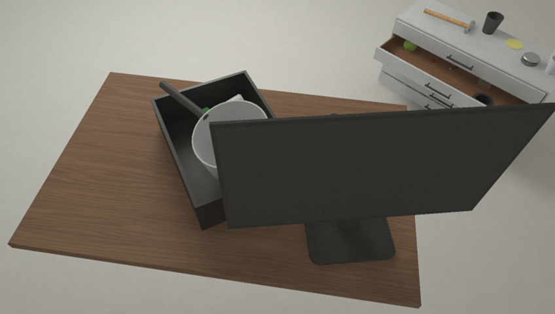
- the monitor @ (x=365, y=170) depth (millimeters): 804
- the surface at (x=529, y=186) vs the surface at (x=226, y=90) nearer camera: surface at (x=226, y=90)
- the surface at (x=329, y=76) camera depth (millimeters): 2688
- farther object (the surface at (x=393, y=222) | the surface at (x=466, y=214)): surface at (x=466, y=214)
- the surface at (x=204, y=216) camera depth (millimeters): 982
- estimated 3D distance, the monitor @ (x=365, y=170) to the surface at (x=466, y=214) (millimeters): 1521
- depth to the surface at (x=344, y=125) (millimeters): 684
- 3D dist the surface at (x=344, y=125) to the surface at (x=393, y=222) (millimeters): 478
